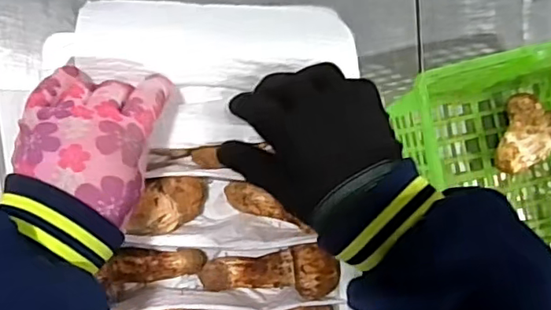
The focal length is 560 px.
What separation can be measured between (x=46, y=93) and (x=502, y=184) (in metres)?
0.45

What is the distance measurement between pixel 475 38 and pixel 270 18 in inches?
9.78

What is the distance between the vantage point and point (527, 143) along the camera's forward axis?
565mm

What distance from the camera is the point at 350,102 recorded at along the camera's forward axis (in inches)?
14.94

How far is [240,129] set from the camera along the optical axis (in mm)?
395

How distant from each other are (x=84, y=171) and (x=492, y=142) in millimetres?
424

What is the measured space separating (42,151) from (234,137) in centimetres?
13.0

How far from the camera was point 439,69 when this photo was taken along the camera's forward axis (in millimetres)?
470

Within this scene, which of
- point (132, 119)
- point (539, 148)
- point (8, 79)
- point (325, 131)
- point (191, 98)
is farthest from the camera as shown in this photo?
point (539, 148)

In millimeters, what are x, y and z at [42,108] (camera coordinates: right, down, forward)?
(-142, -28, 333)

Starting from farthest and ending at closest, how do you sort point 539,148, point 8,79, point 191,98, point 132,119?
point 539,148 > point 8,79 > point 191,98 > point 132,119

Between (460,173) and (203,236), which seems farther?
(460,173)

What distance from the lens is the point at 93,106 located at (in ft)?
1.08

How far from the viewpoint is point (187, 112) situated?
0.40 meters

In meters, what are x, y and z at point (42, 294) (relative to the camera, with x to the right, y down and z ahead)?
(-0.122, 0.073, 0.279)

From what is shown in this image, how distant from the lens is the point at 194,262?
0.40m

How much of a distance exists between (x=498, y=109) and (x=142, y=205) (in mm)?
384

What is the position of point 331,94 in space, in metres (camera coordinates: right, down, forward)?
(0.035, -0.039, 0.378)

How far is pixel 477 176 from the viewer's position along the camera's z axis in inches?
23.09

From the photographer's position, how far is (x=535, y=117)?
0.57m

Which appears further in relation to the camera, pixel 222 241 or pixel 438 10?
pixel 438 10

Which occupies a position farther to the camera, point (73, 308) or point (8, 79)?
point (8, 79)

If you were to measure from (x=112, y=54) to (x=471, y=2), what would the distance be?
382mm
